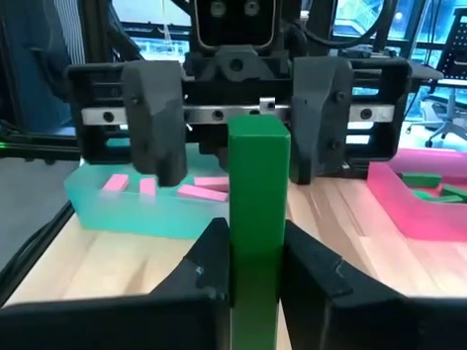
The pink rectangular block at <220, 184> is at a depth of 52.2 cm.
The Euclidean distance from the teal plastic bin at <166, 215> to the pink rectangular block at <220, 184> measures 13.7 cm.
